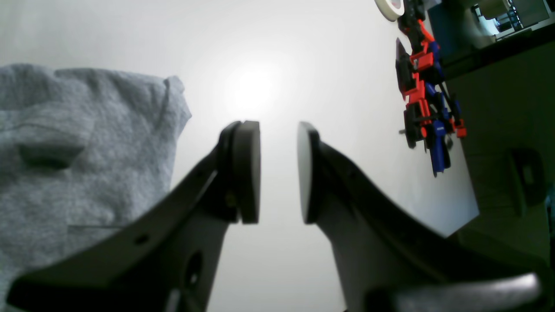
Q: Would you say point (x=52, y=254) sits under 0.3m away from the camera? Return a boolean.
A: true
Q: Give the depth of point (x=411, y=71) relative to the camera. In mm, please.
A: Around 516mm.
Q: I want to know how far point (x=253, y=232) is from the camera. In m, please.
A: Estimated at 0.241m.
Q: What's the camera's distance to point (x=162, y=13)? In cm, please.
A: Looks like 22.6cm.
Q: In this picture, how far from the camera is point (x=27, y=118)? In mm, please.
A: That's 141mm.
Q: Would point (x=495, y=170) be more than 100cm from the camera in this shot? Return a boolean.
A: true
